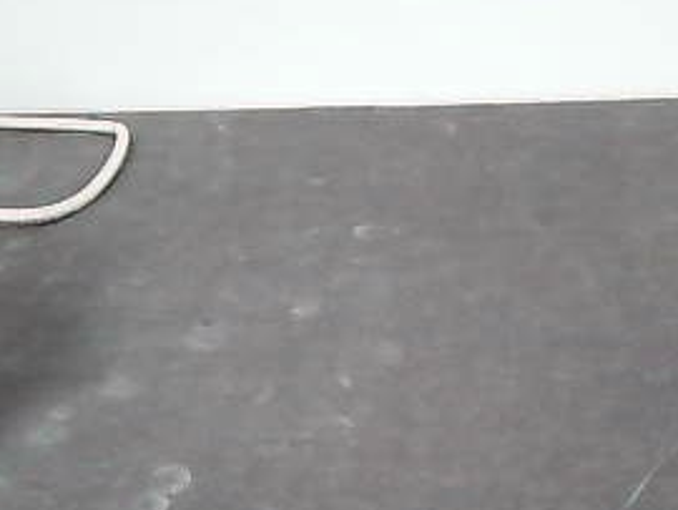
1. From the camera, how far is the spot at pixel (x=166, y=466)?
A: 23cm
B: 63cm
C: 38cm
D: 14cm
C
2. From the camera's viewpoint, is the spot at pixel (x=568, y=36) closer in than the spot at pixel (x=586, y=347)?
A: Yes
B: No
B
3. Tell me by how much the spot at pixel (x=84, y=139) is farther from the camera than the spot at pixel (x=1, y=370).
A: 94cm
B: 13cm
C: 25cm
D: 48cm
C
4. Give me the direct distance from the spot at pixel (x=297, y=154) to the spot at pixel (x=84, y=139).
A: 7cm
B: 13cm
B
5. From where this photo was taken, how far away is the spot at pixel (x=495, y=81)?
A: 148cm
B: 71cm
B
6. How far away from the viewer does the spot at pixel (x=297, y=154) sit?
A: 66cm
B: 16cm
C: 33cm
A
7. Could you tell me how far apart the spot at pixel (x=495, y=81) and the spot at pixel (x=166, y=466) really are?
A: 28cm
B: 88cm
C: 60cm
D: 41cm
D
